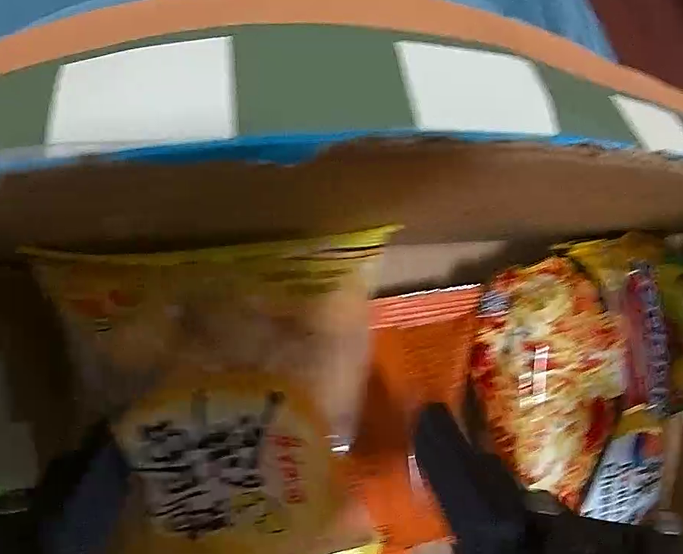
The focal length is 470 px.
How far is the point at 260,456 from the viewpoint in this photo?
0.11 meters

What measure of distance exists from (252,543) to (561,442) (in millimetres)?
111

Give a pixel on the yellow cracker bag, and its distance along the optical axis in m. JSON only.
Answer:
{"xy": [225, 413], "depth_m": 0.110}

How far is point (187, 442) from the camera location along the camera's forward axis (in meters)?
0.11

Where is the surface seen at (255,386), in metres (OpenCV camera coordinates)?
(-0.021, 0.028, 0.114)

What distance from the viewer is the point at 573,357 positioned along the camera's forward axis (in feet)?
0.49

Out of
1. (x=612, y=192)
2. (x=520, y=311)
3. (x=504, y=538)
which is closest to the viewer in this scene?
(x=504, y=538)

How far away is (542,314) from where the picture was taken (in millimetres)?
150

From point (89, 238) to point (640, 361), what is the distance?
0.627 feet

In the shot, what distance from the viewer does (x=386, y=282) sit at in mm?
153

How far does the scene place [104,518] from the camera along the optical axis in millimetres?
82

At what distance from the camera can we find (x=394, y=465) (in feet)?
0.47

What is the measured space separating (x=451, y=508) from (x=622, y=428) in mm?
106

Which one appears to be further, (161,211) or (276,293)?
(276,293)

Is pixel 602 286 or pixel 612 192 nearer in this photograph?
pixel 612 192

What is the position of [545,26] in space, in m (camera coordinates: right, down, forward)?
(0.349, -0.399, 0.623)

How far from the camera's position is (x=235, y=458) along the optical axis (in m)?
0.11

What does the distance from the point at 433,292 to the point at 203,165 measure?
10.5cm
